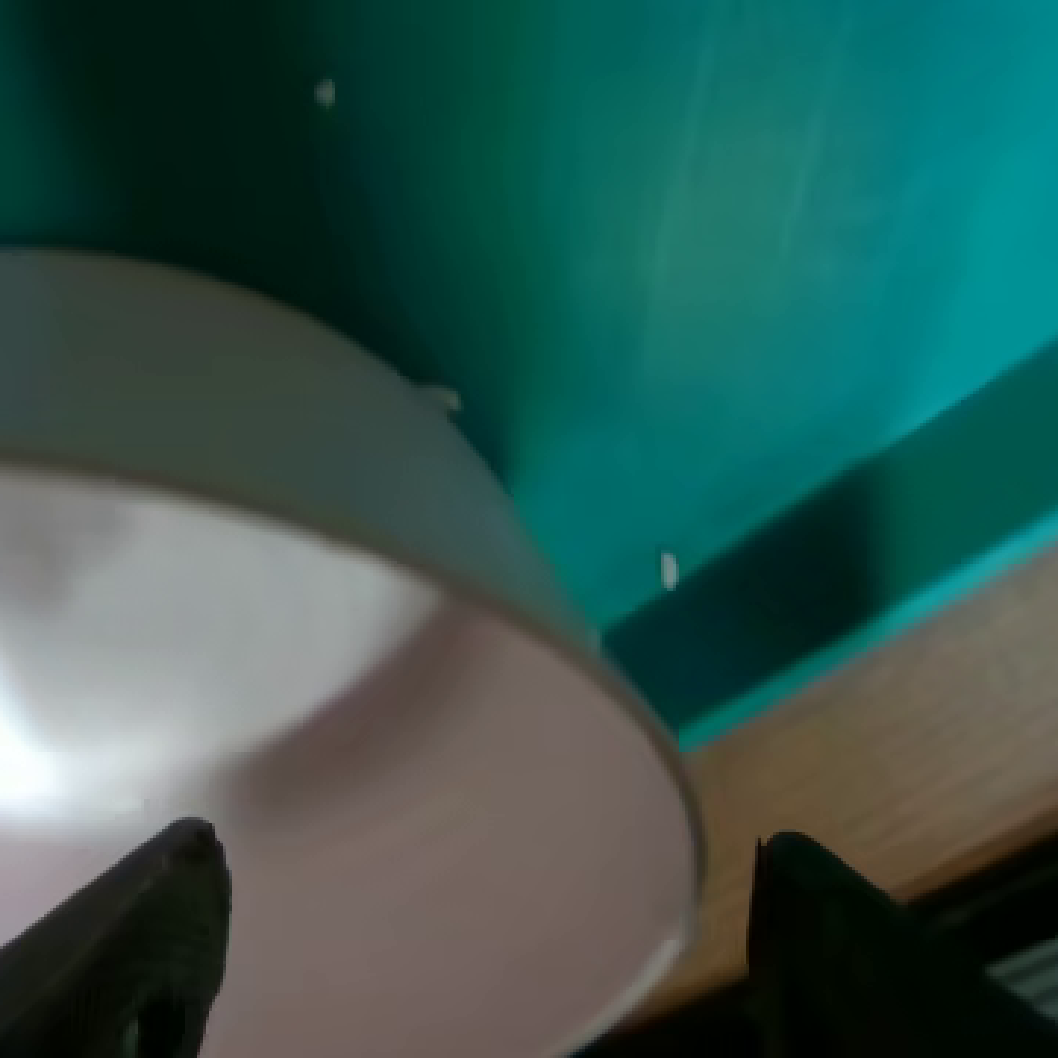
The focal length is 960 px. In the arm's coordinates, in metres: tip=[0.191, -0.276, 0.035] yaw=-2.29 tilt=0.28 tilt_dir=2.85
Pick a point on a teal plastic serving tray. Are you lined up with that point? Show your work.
Teal plastic serving tray: at (839, 268)
Where the gripper would land: (451, 580)
Gap right in the image: about 0.042 m
Gap up in the image: about 0.043 m
Image right, in the arm's axes = (cos(yaw), sin(yaw)) = (cos(-2.29), sin(-2.29)) = (-0.659, -0.752)
Image up, in the arm's axes = (-sin(yaw), cos(yaw)) = (0.752, -0.659)
Move = gap right * image right + gap up * image up = 0.042 * (-0.659, -0.752) + 0.043 * (0.752, -0.659) = (0.005, -0.060) m
Target = tip + move = (0.191, -0.276) + (0.005, -0.060) = (0.196, -0.336) m
Length of the move = sqrt(0.005^2 + (-0.060)^2) = 0.060 m
Lined up (within 0.02 m)? 0.060 >= 0.02, so no
